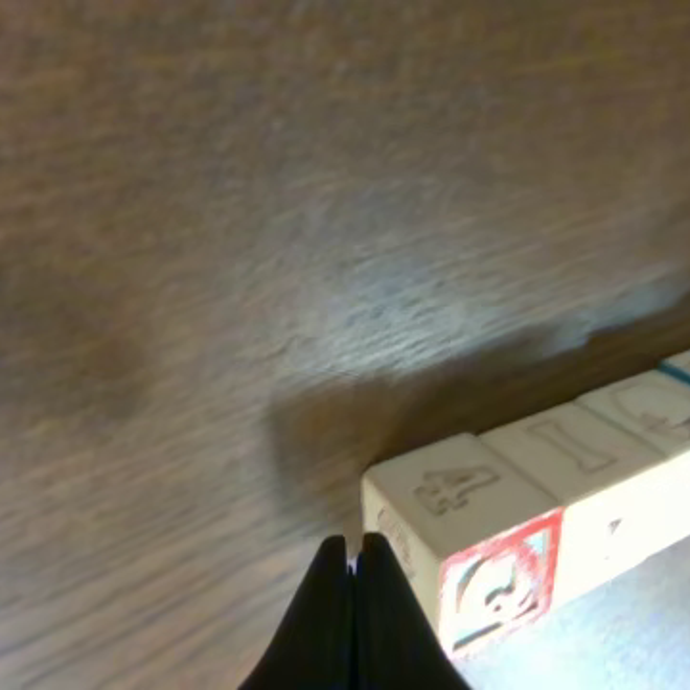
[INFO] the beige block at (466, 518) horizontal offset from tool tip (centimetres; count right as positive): 2
